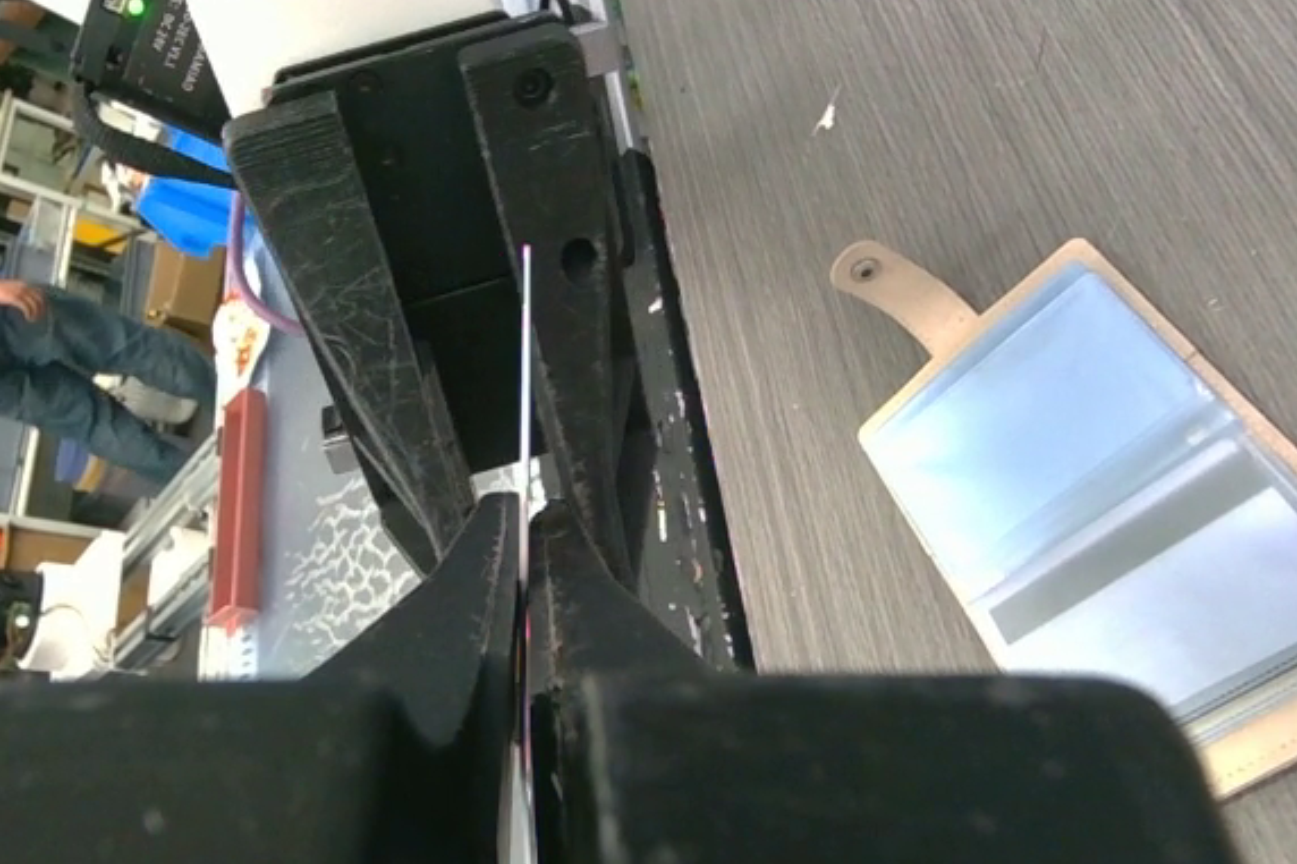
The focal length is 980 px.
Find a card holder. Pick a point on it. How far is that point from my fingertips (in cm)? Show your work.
Where the fingertips would meet: pixel (521, 514), depth ≈ 14.9 cm
Card holder: pixel (1164, 563), depth ≈ 27.4 cm
Ahead = object depth - fingertip depth = 27.4 - 14.9 = 12.5 cm
Right of the fingertips ≈ 17.8 cm
Down from the fingertips ≈ 2.9 cm
Straight-line distance = √(ahead² + right² + down²) = √(12.5² + 17.8² + 2.9²) = 21.9 cm
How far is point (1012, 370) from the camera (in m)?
0.33
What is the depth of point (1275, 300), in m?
0.27
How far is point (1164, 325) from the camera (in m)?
0.29
